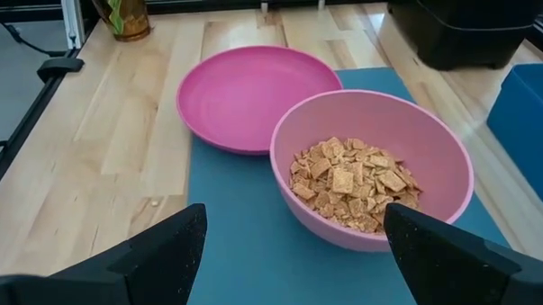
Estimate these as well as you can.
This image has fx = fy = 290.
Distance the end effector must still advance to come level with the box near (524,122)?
19 cm.

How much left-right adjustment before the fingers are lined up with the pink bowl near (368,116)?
Right by 9 cm.

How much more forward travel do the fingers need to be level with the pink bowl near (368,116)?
19 cm.

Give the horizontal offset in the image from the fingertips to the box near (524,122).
Right by 25 cm.

